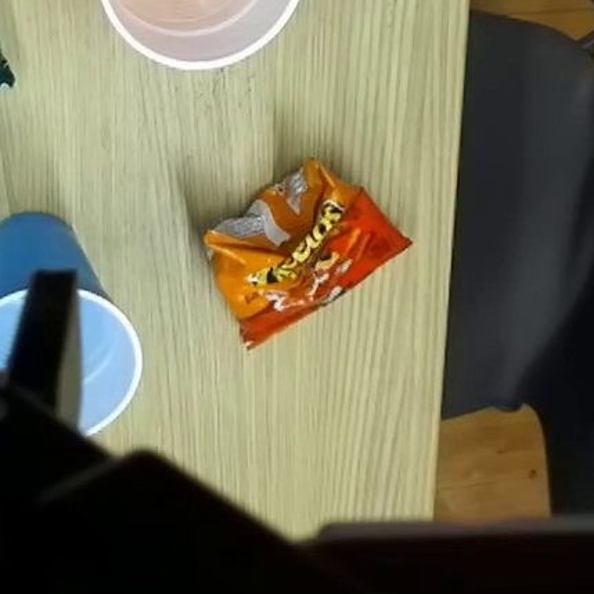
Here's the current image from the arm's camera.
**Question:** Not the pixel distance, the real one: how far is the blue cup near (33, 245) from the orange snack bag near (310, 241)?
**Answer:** approx 16.0 cm

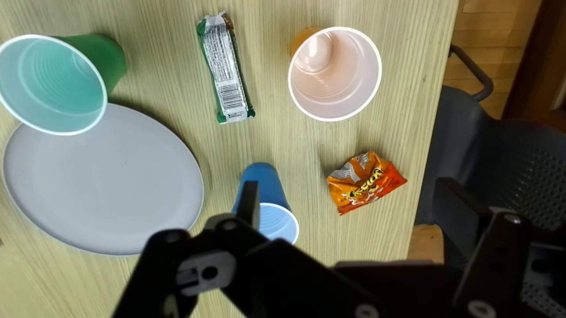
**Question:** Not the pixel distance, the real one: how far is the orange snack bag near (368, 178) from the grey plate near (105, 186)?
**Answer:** approx 39.0 cm

